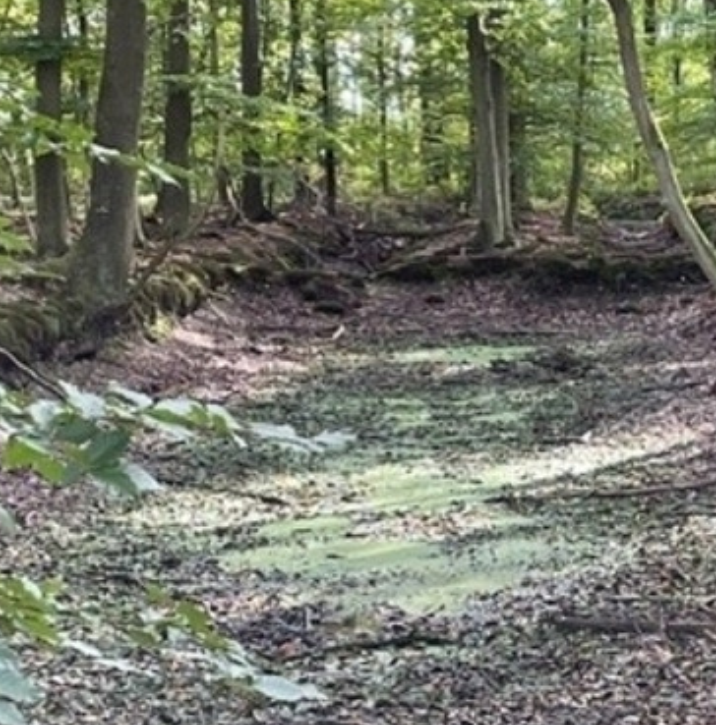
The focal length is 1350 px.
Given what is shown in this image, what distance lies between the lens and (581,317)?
1662 cm

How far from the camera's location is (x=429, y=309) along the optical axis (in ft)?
56.1

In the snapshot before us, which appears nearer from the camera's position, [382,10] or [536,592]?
[536,592]

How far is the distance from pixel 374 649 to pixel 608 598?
1176 millimetres

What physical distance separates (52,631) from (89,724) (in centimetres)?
361

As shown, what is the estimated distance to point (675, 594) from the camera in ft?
19.9

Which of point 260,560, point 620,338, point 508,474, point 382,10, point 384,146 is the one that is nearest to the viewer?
point 260,560

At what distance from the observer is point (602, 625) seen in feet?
18.7

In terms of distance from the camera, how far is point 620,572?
645cm

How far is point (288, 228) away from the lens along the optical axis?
780 inches

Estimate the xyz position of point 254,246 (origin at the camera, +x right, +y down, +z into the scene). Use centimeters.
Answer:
(-134, -150, 1789)

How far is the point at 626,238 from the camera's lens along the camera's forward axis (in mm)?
21394

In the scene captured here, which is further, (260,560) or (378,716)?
(260,560)

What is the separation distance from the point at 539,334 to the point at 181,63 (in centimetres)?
517

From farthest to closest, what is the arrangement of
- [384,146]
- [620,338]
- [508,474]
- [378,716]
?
[384,146] > [620,338] > [508,474] > [378,716]

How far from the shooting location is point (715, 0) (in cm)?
1644

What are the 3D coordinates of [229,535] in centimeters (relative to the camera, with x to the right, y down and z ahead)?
(-71, 95, 745)

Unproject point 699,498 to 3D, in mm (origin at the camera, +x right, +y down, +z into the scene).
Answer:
(1969, 780, 7674)

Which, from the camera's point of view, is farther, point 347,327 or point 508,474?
point 347,327

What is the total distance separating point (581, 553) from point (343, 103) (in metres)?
20.9

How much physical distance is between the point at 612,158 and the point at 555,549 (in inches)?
743

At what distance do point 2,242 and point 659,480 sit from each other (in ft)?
22.9

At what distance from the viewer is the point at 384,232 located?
21.2 m
